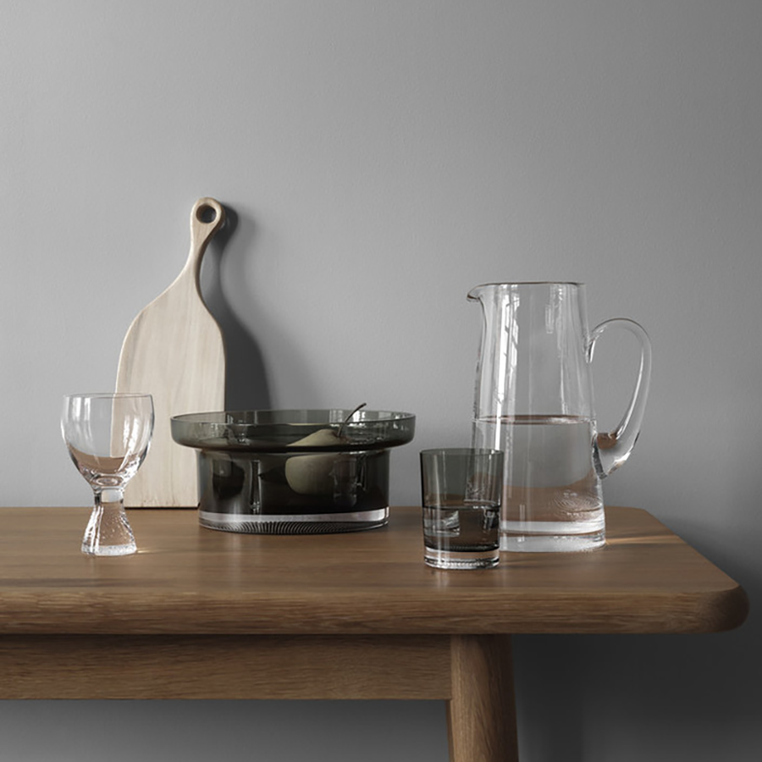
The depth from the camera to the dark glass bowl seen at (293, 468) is 1.34 m.
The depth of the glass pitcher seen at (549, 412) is 1.29 m.
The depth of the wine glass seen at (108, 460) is 1.28 m.
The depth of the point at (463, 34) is 1.55 m.
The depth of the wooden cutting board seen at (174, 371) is 1.52 m.
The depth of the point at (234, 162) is 1.56 m.
